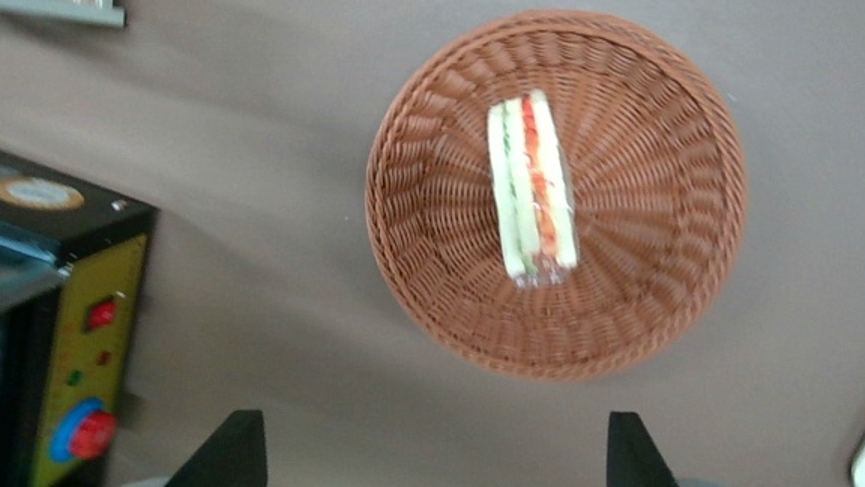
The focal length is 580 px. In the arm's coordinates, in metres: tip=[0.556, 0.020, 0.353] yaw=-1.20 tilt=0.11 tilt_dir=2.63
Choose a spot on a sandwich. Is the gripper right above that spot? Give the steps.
Sandwich: pixel (530, 187)
Going straight down, the gripper lands at: (501, 199)
Offset right in the picture ≈ 0.025 m
Offset up in the picture ≈ 0.025 m
Picture right, in the arm's axes = (cos(yaw), sin(yaw)) = (cos(-1.20), sin(-1.20)) = (0.362, -0.932)
Picture up, in the arm's axes = (-sin(yaw), cos(yaw)) = (0.932, 0.362)
Move = offset right * picture right + offset up * picture up = 0.025 * (0.362, -0.932) + 0.025 * (0.932, 0.362) = (0.032, -0.014) m
Target = tip + move = (0.556, 0.020) + (0.032, -0.014) = (0.588, 0.006) m
Distance to move = sqrt(0.032^2 + (-0.014)^2) = 0.035 m
Lined up (within 0.02 m)? 0.035 >= 0.02, so no
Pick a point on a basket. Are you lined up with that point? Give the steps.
Basket: pixel (436, 301)
Going straight down, the gripper lands at: (501, 199)
Offset right in the picture ≈ -0.055 m
Offset up in the picture ≈ -0.083 m
Picture right, in the arm's axes = (cos(yaw), sin(yaw)) = (cos(-1.20), sin(-1.20)) = (0.362, -0.932)
Picture up, in the arm's axes = (-sin(yaw), cos(yaw)) = (0.932, 0.362)
Move = offset right * picture right + offset up * picture up = -0.055 * (0.362, -0.932) + (-0.083) * (0.932, 0.362) = (-0.097, 0.021) m
Target = tip + move = (0.556, 0.020) + (-0.097, 0.021) = (0.459, 0.041) m
Distance to move = sqrt((-0.097)^2 + 0.021^2) = 0.099 m
Lined up (within 0.02 m)? 0.099 >= 0.02, so no
